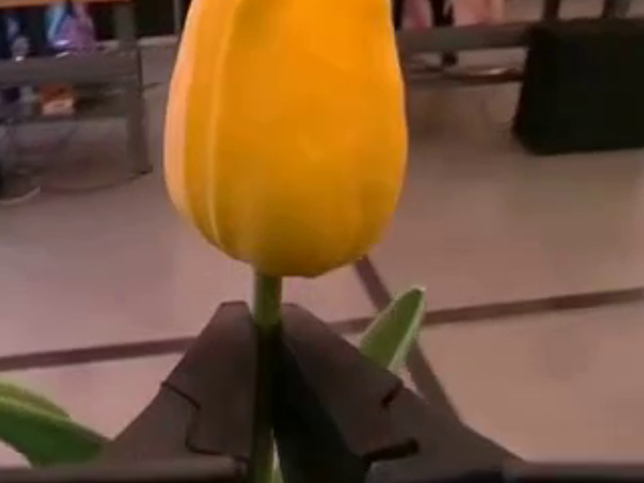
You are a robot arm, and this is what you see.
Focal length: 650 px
Which is closer to the camera if you compare the yellow tulip located at (286, 87) and point (89, 240)?
Answer: yellow tulip located at (286, 87)
Looking at this photo, what's the depth of point (323, 145) in mm? Just the number.
Answer: 81
Camera distance of point (304, 216) in mm? Just the number.
Answer: 83
How far away does point (180, 276) sit from the point where this was shot in mm? Just the number.
Answer: 2359
checking depth order, point (71, 35) or point (47, 347) nearer the camera?
Answer: point (47, 347)
Please report the distance between the lens and point (262, 194). Use mm. Just the number.
Answer: 82
Length of the straight line joining the yellow tulip located at (286, 87) and point (47, 347) in mm? Just the number.
Answer: 2098
